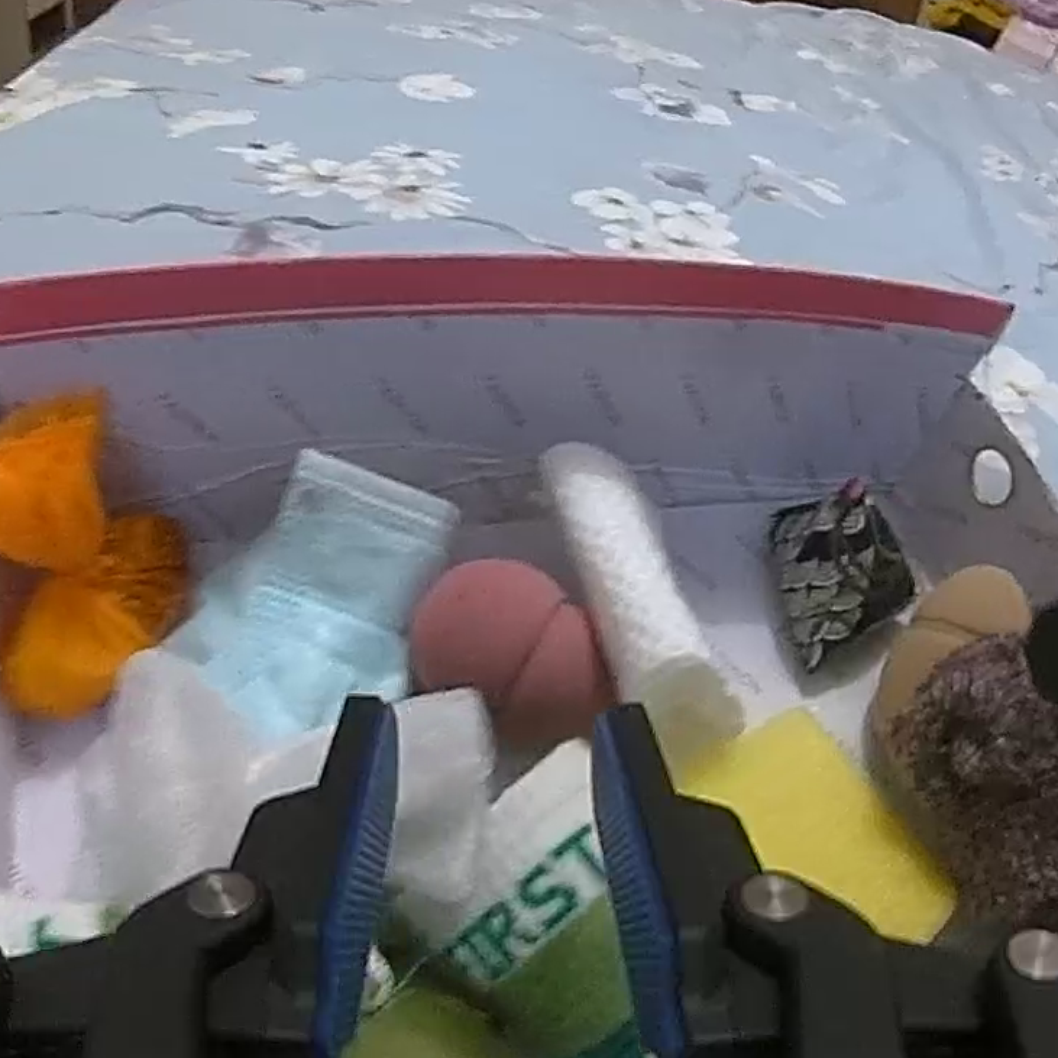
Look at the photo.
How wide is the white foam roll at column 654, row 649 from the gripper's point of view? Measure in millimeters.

approximately 20 millimeters

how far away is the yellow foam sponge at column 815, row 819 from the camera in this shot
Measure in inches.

approximately 7.0 inches

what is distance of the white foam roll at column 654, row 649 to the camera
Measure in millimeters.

approximately 171 millimeters

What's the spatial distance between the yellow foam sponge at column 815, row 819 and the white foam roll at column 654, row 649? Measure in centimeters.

approximately 5.7 centimeters

